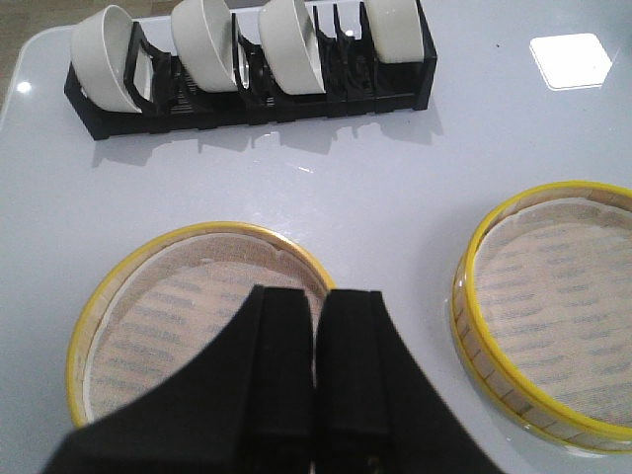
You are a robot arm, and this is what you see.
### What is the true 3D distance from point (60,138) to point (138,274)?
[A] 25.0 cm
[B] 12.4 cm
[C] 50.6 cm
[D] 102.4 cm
[A]

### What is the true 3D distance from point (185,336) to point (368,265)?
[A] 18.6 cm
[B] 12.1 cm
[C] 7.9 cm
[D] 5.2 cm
[A]

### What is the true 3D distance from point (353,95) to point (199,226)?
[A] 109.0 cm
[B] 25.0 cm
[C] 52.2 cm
[B]

